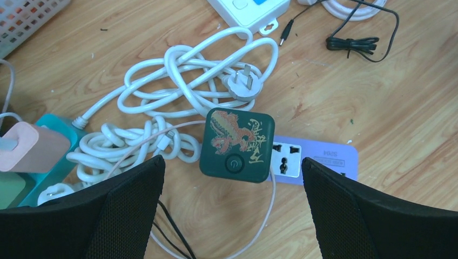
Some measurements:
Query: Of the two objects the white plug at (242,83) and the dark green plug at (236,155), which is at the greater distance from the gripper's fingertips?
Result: The white plug.
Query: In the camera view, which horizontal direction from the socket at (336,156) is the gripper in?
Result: Left.
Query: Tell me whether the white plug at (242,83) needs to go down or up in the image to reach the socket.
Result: Down.
